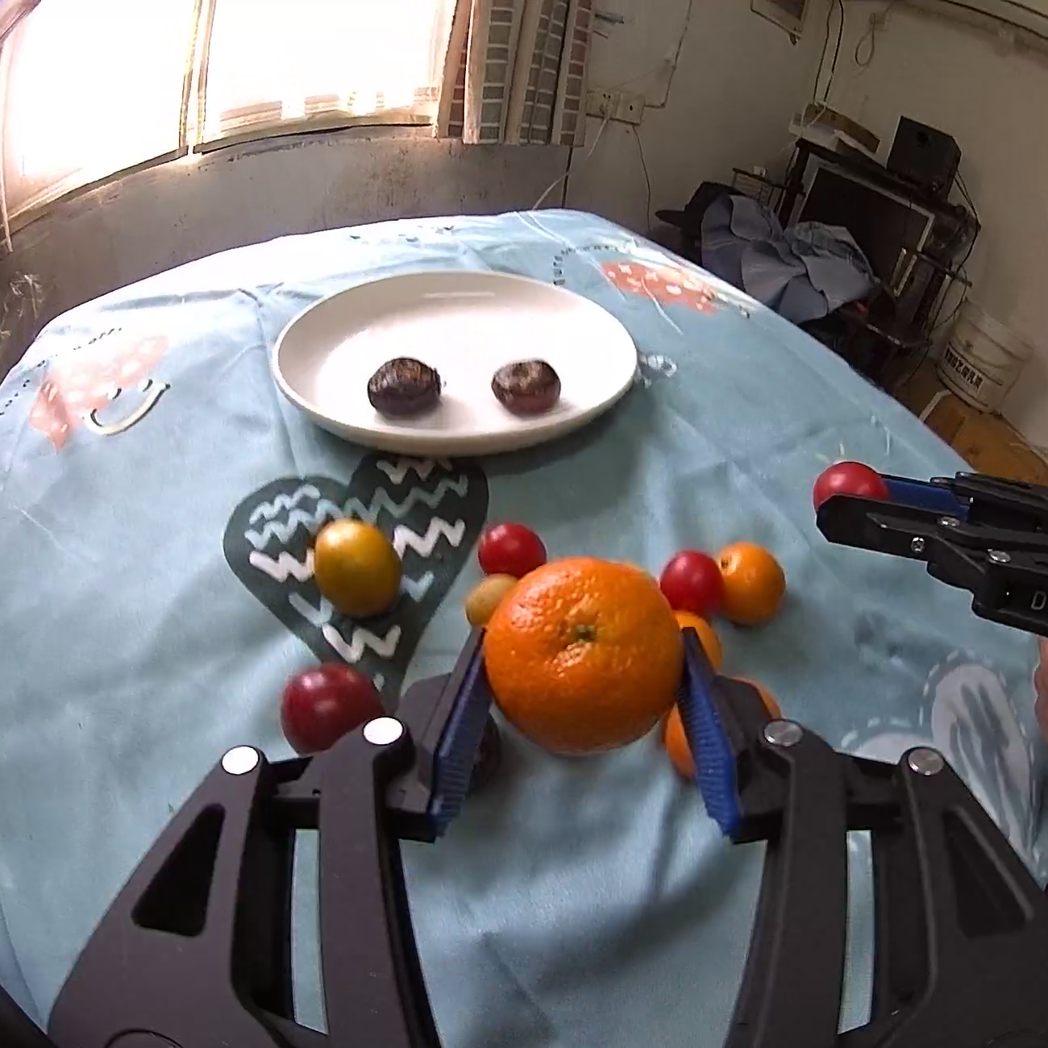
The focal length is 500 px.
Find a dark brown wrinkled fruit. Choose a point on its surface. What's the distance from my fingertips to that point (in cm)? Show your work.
Where the fingertips would meet: pixel (580, 640), depth ≈ 13.1 cm
Dark brown wrinkled fruit: pixel (525, 387), depth ≈ 29.4 cm
Forward = object depth - fingertip depth = 29.4 - 13.1 = 16.3 cm
Right of the fingertips ≈ -3.4 cm
Down from the fingertips ≈ -11.0 cm
Straight-line distance = √(forward² + right² + down²) = √(16.3² + (-3.4)² + (-11.0)²) = 20.0 cm
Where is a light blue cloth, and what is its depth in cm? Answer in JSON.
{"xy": [583, 908], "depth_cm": 12.9}
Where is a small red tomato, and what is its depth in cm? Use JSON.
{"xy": [328, 700], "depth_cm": 14.1}
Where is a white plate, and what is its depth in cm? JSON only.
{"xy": [467, 322], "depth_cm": 38.6}
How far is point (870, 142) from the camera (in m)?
1.02
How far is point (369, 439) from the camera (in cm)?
24.4
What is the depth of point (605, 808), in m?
0.16
